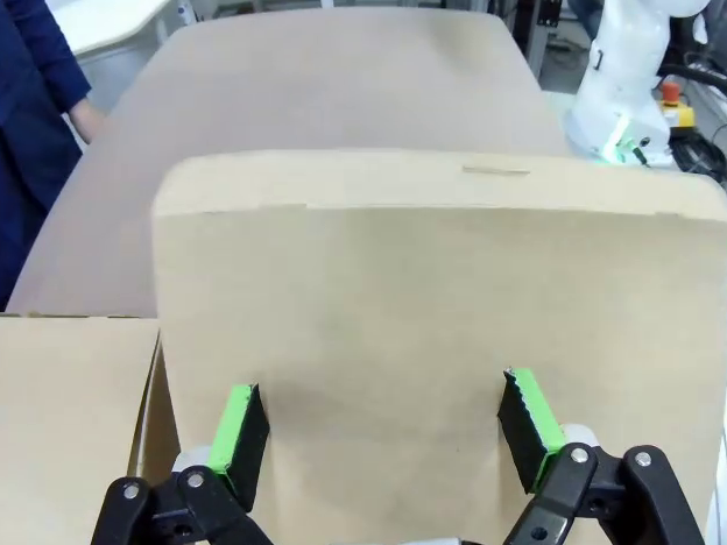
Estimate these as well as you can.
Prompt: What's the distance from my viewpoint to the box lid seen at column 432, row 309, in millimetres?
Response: Approximately 126 mm

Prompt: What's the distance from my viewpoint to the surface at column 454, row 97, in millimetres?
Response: Approximately 480 mm

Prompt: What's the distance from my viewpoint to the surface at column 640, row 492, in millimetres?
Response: Approximately 74 mm

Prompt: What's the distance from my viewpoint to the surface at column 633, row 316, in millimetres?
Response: Approximately 127 mm

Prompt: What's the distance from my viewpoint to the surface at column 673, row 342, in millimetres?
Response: Approximately 128 mm

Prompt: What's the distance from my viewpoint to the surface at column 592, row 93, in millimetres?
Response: Approximately 564 mm

